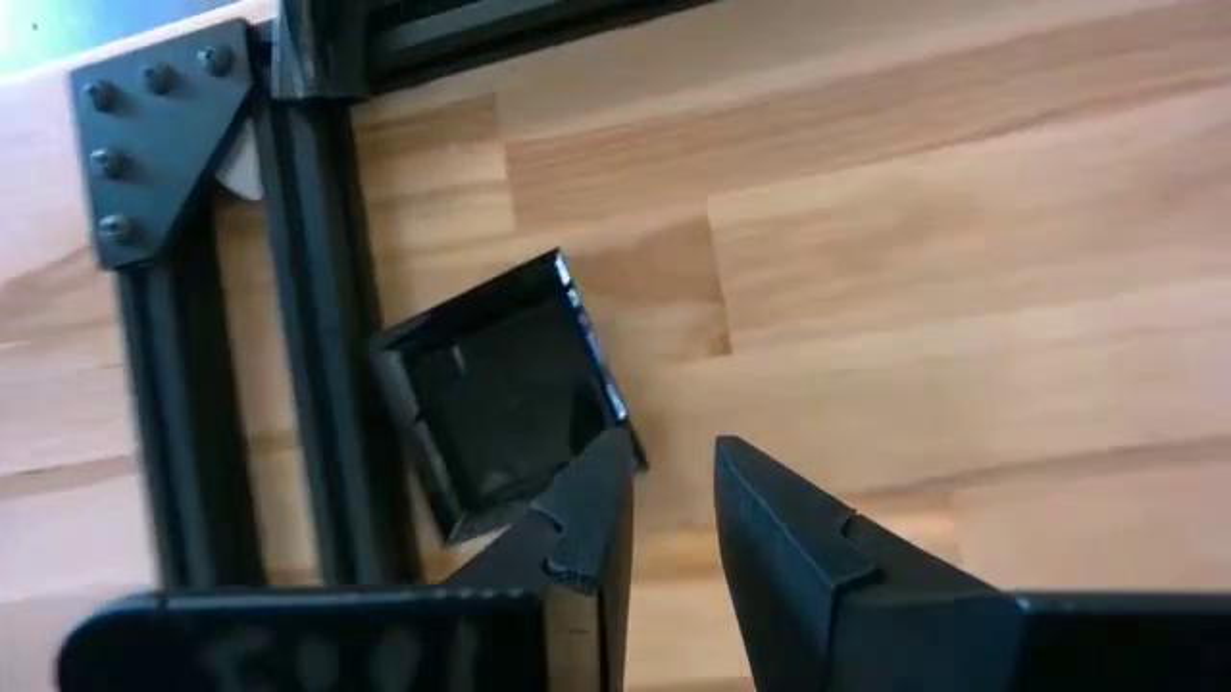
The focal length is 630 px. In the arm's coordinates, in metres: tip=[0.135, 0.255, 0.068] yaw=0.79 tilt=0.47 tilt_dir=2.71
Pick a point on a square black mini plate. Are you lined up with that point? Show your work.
Square black mini plate: at (491, 395)
Going straight down, the gripper lands at: (698, 440)
Error right in the image ≈ -0.057 m
Error up in the image ≈ 0.014 m
Image right, in the arm's axes = (cos(yaw), sin(yaw)) = (cos(0.79), sin(0.79)) = (0.704, 0.710)
Image up, in the arm's axes = (-sin(yaw), cos(yaw)) = (-0.710, 0.704)
Move = error right * image right + error up * image up = -0.057 * (0.704, 0.710) + 0.014 * (-0.710, 0.704) = (-0.050, -0.031) m
Goal = tip + move = (0.135, 0.255) + (-0.050, -0.031) = (0.085, 0.224) m
Distance to move = sqrt((-0.050)^2 + (-0.031)^2) = 0.059 m
Lined up (within 0.02 m)? 0.059 >= 0.02, so no
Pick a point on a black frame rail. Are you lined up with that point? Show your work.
Black frame rail: at (327, 385)
Going straight down, the gripper lands at: (698, 440)
Error right in the image ≈ -0.102 m
Error up in the image ≈ 0.016 m
Image right, in the arm's axes = (cos(yaw), sin(yaw)) = (cos(0.79), sin(0.79)) = (0.704, 0.710)
Image up, in the arm's axes = (-sin(yaw), cos(yaw)) = (-0.710, 0.704)
Move = error right * image right + error up * image up = -0.102 * (0.704, 0.710) + 0.016 * (-0.710, 0.704) = (-0.083, -0.061) m
Goal = tip + move = (0.135, 0.255) + (-0.083, -0.061) = (0.052, 0.194) m
Distance to move = sqrt((-0.083)^2 + (-0.061)^2) = 0.103 m
Lined up (within 0.02 m)? 0.103 >= 0.02, so no
